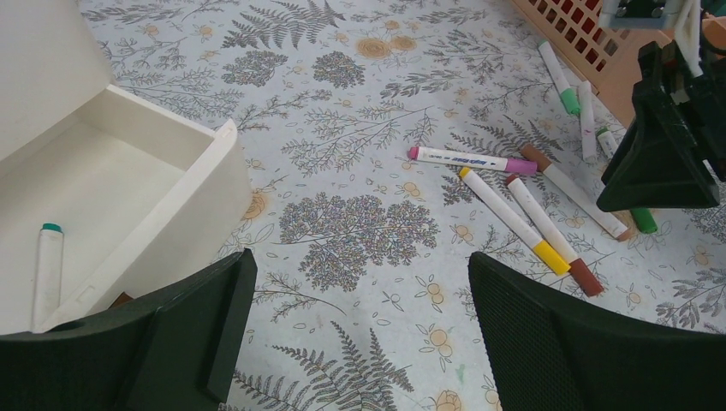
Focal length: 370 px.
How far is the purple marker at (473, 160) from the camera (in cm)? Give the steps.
Real size ≈ 12.3 cm
Endpoints: (409, 152), (536, 168)
Size in pixels = √((536 - 409)² + (168 - 152)²) = 128 px
Depth = focal length × real size / size in pixels = 370 × 12.3 / 128 = 35.6 cm
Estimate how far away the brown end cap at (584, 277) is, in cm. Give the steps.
Real size ≈ 3.1 cm
Endpoints: (572, 261), (597, 294)
Size in pixels = √((597 - 572)² + (294 - 261)²) = 41 px
Depth = focal length × real size / size in pixels = 370 × 3.1 / 41 = 28.0 cm
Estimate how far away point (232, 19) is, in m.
0.436
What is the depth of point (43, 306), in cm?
23.9
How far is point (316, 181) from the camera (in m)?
0.326
